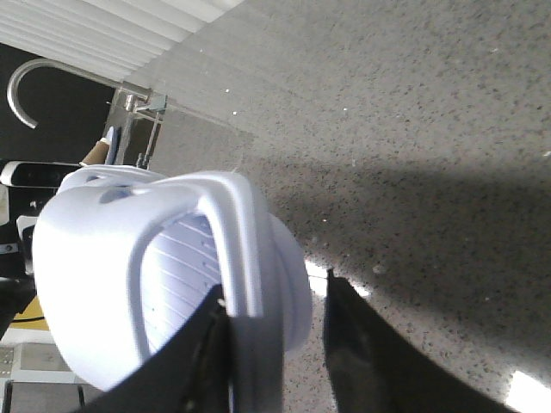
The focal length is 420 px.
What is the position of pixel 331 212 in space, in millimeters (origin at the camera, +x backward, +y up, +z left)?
(-425, -16, -59)

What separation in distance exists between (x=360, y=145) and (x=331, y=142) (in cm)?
5.0

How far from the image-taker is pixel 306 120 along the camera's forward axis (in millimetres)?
511

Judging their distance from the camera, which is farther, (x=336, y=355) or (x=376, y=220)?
(x=376, y=220)

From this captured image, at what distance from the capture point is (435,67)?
13.95 inches

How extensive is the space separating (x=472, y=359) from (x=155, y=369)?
0.25 meters

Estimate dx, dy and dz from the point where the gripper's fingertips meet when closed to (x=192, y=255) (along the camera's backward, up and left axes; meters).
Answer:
(-0.073, 0.006, 0.039)

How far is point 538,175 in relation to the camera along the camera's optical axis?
0.26 metres

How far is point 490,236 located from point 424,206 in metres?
0.06

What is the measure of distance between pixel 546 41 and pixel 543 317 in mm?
175

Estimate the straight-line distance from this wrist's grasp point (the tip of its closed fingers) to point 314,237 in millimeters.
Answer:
324

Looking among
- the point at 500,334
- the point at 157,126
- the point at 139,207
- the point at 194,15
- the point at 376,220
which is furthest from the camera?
the point at 157,126

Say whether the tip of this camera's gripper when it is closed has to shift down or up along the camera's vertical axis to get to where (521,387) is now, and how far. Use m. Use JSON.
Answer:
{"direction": "down", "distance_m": 0.075}

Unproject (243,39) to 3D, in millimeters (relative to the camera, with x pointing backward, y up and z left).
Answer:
(-768, 284, 53)

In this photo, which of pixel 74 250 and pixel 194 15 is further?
pixel 194 15

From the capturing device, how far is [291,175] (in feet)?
1.67

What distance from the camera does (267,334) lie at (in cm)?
9.7

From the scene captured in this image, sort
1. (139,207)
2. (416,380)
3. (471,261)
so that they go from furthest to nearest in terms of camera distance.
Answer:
(471,261) > (139,207) > (416,380)

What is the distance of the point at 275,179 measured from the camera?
21.32 inches

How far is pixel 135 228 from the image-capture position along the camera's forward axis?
134mm

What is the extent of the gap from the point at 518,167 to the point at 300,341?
0.20 meters

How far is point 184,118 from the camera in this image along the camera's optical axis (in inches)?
38.44

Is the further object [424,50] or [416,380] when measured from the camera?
[424,50]

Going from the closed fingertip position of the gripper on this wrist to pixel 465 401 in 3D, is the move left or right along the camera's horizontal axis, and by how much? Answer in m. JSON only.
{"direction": "right", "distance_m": 0.025}

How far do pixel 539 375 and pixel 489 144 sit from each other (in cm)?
14.7

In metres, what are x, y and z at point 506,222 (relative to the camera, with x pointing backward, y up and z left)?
(-0.270, -0.016, -0.148)

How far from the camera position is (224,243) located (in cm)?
10.3
